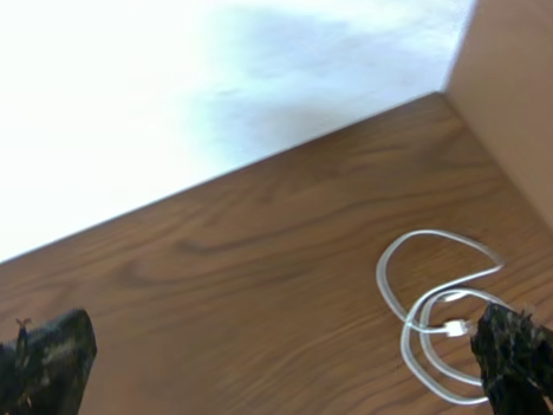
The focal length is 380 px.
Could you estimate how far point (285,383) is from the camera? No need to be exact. 383 mm
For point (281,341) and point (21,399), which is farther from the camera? point (281,341)
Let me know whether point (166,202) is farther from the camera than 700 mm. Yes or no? no
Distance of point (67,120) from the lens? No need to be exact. 336 mm
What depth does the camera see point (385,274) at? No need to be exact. 419 mm
